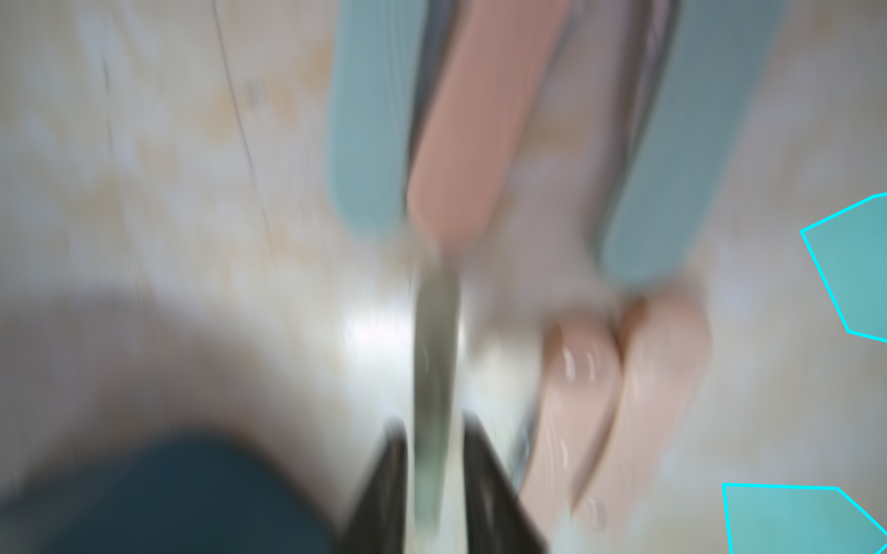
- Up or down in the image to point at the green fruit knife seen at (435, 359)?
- up
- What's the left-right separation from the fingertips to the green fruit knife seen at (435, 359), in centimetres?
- 0.1 cm to the left
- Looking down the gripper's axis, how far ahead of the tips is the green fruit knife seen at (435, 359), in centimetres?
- approx. 1.7 cm
